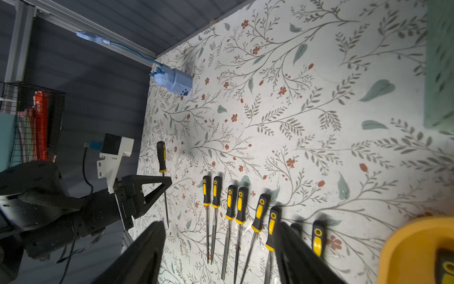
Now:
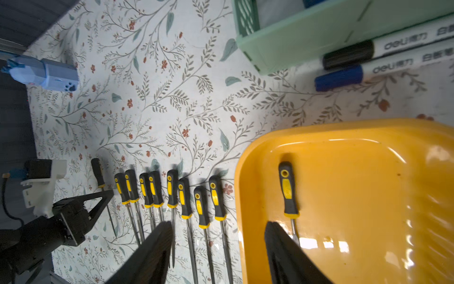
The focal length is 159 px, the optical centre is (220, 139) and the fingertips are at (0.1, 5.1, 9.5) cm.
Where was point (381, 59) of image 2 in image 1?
out of view
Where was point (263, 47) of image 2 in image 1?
out of view
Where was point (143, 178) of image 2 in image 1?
[232, 190]
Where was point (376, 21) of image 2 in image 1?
out of view
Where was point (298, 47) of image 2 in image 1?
out of view
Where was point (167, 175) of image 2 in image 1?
[260, 197]
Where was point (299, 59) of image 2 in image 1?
out of view
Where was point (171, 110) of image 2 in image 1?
[278, 135]
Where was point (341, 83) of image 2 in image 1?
out of view
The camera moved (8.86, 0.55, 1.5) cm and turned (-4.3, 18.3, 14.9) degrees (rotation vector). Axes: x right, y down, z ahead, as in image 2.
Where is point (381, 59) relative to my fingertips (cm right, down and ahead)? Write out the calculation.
In image 1: out of view, so can't triangulate
Estimated depth: about 14.7 cm
Right of the camera: about 15.0 cm
Down from the camera: about -6.9 cm
From the fingertips = (right, down, depth) - fingertips = (15.0, -6.9, 14.7) - (0.1, 5.1, 9.5) = (14.9, -12.0, 5.2) cm
Is that point where the fingertips would close? no
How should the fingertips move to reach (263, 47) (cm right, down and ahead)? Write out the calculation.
In image 1: out of view, so can't triangulate
Estimated depth: about 13.5 cm
Right of the camera: about 3.7 cm
Down from the camera: about -7.2 cm
From the fingertips = (right, down, depth) - fingertips = (3.7, -7.2, 13.5) - (0.1, 5.1, 9.5) = (3.6, -12.3, 4.0) cm
Is that point where the fingertips would close? no
